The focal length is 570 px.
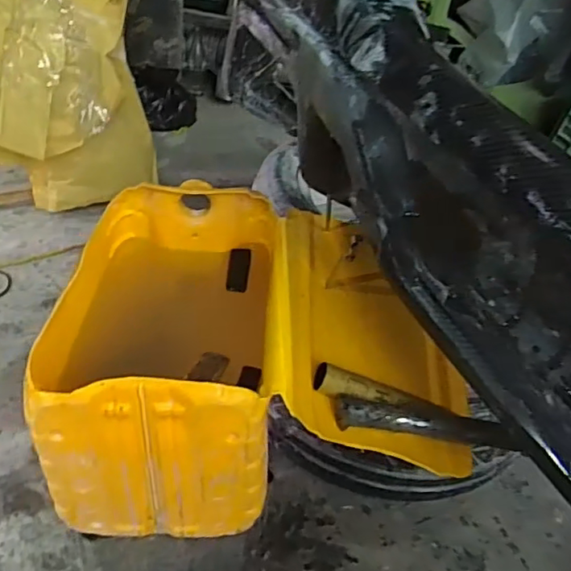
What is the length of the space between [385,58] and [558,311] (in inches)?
10.11

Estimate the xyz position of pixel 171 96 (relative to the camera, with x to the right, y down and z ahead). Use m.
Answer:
(-0.442, -0.737, 2.165)

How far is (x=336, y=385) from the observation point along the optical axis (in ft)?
1.968

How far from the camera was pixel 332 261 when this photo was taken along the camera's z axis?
753 millimetres

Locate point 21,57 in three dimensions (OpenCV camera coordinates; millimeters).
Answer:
(-582, -502, 1212)

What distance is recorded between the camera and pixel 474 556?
974mm

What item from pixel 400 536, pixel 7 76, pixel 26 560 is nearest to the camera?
pixel 26 560

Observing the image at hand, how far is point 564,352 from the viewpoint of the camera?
0.391 m

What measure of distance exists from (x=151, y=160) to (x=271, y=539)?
108.9 cm

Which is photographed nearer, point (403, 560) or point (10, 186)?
point (403, 560)

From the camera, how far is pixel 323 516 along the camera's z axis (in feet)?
3.317

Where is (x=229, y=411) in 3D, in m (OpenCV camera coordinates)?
(-0.051, 0.111, 0.516)

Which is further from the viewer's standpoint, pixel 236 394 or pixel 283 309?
pixel 283 309

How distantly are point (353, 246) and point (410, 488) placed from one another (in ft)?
1.731

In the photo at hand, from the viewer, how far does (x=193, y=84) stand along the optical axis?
2.672 m

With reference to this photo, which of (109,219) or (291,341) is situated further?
(109,219)

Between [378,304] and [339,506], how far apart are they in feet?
1.622

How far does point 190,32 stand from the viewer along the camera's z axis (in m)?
2.583

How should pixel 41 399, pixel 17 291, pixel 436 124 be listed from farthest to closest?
pixel 17 291 > pixel 41 399 > pixel 436 124

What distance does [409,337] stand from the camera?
695 millimetres

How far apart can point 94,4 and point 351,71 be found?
43.57 inches

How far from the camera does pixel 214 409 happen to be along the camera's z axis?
0.514 metres

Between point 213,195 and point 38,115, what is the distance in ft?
2.168
